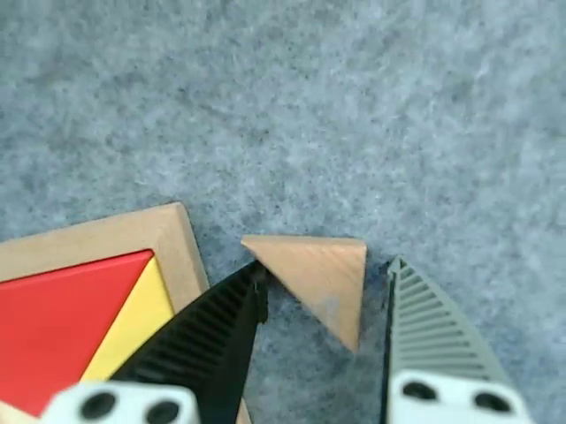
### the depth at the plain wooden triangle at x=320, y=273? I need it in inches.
4.3

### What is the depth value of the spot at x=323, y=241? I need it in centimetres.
11.3

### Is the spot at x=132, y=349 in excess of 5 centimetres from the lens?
Yes.

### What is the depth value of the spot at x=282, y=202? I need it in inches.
4.6

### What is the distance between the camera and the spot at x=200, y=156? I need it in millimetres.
113

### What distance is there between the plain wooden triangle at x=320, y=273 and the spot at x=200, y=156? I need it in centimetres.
4.7

